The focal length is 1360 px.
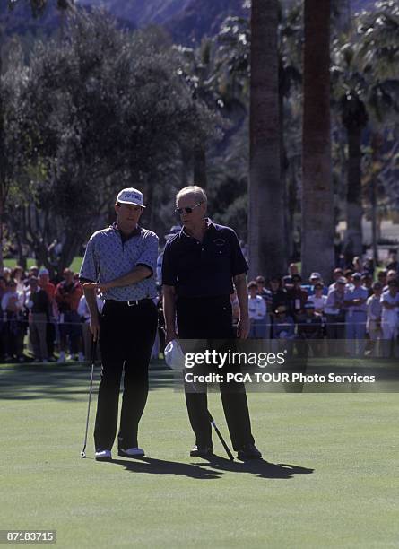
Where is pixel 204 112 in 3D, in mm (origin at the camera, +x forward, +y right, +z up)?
(43781, 174, 5228)

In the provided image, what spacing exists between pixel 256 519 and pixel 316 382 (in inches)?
184

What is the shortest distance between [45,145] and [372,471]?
1345 inches

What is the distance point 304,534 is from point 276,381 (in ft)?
13.2

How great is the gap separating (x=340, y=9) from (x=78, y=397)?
41586 mm

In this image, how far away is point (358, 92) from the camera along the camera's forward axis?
5022 cm

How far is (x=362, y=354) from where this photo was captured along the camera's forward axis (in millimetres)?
17578

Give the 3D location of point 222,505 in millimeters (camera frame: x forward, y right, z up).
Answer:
(7355, 127, -1253)

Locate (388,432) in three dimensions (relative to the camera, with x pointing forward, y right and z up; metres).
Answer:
(10.86, 1.52, -1.27)

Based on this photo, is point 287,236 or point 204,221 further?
point 287,236

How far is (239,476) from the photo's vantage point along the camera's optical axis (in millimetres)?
8531

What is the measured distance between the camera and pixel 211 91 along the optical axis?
208ft

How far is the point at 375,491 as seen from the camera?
25.6 ft

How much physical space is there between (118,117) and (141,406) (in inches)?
1286

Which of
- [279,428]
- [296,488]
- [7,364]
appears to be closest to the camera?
[296,488]

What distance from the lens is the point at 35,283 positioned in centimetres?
2505

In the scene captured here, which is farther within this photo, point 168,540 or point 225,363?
point 225,363

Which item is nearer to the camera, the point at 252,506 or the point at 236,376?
the point at 252,506

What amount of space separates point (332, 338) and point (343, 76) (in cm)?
2779

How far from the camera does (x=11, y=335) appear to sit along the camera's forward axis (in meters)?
25.2

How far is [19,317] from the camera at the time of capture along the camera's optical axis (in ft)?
83.7

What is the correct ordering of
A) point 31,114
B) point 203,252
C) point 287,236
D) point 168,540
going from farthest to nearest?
point 287,236 > point 31,114 > point 203,252 > point 168,540

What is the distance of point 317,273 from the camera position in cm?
2827
